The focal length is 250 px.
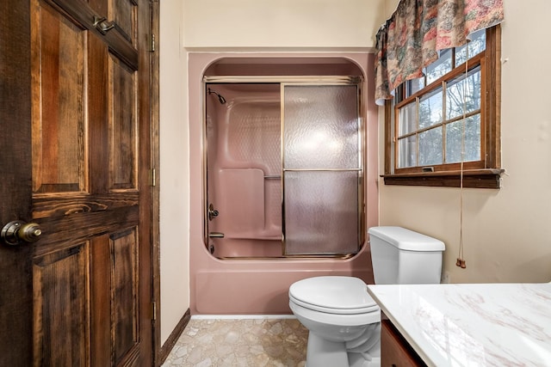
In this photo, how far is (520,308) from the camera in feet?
1.89

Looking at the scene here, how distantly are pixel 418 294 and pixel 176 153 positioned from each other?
1.53 meters

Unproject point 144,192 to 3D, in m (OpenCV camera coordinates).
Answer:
(-0.66, 0.05, 1.24)

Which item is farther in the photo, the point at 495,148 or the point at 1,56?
the point at 495,148

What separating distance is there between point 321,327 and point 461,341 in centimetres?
83

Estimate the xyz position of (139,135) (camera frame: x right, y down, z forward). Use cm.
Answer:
(-66, -23, 119)

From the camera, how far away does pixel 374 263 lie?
1.43 m

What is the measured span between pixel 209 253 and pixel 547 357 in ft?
5.79

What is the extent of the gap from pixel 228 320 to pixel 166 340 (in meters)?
0.48

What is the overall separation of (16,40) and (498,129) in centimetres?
150

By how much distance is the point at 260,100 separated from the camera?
2709mm

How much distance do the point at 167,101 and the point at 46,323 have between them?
47.6 inches

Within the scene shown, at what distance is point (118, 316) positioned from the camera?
1033mm

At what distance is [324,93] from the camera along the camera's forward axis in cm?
196

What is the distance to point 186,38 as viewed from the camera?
1.78m

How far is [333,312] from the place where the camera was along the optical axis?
1.14 metres

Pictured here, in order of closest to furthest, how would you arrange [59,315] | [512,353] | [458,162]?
1. [512,353]
2. [59,315]
3. [458,162]

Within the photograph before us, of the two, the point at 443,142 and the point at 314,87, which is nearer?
the point at 443,142

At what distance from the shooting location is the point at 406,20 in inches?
52.4

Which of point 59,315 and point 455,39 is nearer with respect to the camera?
point 59,315

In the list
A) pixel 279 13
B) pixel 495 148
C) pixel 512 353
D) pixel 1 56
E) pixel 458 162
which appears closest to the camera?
pixel 512 353

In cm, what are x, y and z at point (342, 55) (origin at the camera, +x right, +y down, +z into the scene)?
(51, -97, 186)

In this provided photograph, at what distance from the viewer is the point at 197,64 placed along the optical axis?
1.88 metres
